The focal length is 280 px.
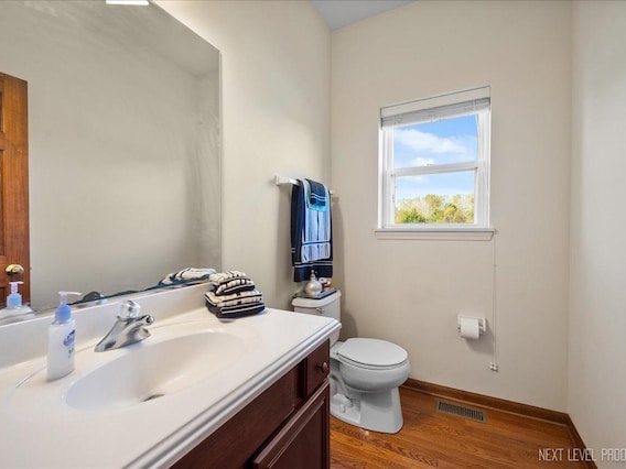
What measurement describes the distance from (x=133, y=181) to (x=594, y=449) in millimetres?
2210

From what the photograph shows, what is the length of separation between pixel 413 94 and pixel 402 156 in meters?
0.42

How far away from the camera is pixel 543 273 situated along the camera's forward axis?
1610 millimetres

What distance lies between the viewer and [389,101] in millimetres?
2015

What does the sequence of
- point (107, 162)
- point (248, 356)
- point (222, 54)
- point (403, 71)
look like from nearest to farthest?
1. point (248, 356)
2. point (107, 162)
3. point (222, 54)
4. point (403, 71)

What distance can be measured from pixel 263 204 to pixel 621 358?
163cm

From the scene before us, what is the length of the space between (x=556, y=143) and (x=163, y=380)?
216 centimetres

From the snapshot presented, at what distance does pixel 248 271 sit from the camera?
1429 millimetres

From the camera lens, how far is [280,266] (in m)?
1.68

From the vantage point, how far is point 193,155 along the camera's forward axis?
116 cm

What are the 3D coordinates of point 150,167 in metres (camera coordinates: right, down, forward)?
(-0.58, -0.24, 1.01)

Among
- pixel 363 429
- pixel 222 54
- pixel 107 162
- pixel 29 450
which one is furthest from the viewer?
pixel 363 429

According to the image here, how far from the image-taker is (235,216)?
1.35 m

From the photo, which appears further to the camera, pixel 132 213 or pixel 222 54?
pixel 222 54

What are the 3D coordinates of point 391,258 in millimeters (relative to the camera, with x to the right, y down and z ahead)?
(565, 170, 2009)

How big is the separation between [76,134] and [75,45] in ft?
0.84

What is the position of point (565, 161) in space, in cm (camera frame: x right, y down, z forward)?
(141, -41, 156)

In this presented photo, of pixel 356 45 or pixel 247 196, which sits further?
pixel 356 45

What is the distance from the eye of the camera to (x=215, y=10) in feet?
4.03

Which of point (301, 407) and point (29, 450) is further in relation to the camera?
point (301, 407)

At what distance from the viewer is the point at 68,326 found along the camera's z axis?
24.6 inches

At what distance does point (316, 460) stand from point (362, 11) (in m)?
2.60

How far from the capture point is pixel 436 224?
1943mm
